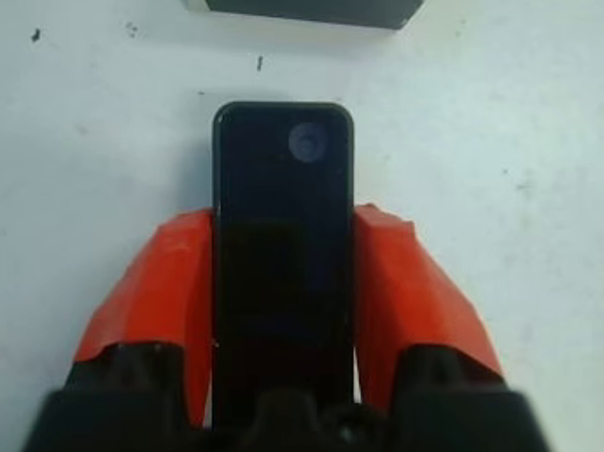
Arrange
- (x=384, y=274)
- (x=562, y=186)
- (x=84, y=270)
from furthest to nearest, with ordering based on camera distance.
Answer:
1. (x=562, y=186)
2. (x=84, y=270)
3. (x=384, y=274)

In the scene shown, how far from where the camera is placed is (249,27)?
0.124 meters

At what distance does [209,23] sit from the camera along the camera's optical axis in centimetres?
12.2

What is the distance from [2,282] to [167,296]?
0.049m

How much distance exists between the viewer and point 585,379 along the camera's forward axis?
5.38 inches

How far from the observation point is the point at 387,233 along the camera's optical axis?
10.2 centimetres

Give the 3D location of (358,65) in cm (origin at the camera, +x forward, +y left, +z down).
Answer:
(12.9, -1.3, -3.8)

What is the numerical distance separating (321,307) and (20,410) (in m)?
0.069

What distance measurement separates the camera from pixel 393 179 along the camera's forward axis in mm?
129

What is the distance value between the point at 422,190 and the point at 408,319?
57 mm

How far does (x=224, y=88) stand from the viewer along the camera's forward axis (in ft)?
0.400

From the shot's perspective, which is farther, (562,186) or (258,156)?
(562,186)

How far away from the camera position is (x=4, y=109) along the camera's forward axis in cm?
11.1

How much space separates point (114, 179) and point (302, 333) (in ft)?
0.176

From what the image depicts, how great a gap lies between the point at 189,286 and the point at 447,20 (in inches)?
3.69

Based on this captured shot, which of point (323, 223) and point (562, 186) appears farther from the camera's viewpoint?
point (562, 186)

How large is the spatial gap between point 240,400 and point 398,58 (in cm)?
8.8

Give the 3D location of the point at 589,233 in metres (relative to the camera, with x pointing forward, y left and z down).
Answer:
(0.139, -0.074, 0.002)

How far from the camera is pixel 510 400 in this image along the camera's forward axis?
0.202 feet

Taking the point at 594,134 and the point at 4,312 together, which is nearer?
the point at 4,312

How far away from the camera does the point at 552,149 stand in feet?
0.454

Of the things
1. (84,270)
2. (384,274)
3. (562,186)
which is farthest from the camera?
(562,186)

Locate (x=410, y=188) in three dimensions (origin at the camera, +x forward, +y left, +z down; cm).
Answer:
(13.0, -2.6, -0.9)
